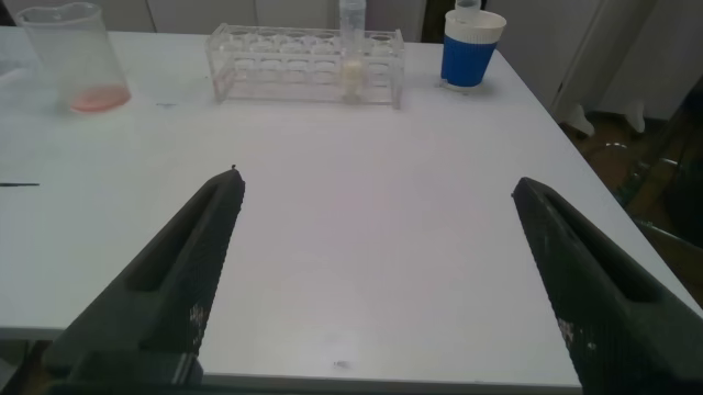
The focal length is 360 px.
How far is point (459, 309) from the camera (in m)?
0.249
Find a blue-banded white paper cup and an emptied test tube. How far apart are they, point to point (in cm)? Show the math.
Blue-banded white paper cup: pixel (472, 36), depth ≈ 44.6 cm
Emptied test tube: pixel (355, 64), depth ≈ 43.4 cm
Gap across the image ≈ 15.3 cm
Depth gap = 44.6 − 43.4 = 1.2 cm
Total distance = √(gap across the image² + depth gap²) = √(15.3² + 1.2²) = 15.3 cm
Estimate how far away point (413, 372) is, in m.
0.217
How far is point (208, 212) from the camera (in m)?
0.096
